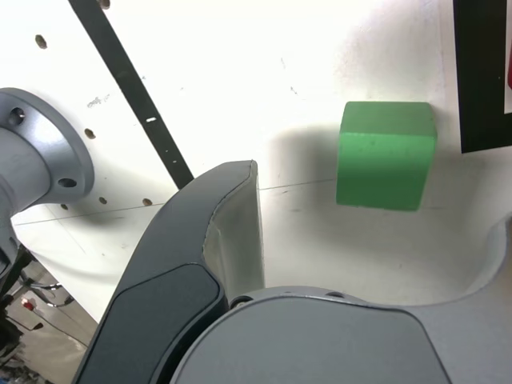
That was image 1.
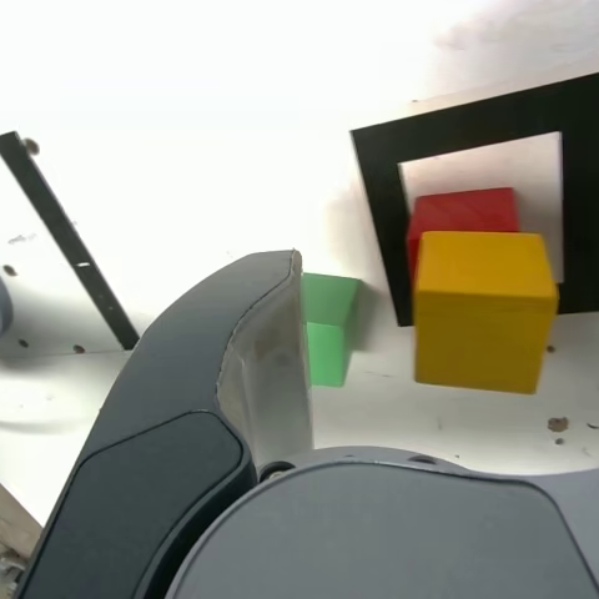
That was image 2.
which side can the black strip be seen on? Left.
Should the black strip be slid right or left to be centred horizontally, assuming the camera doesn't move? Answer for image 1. Right.
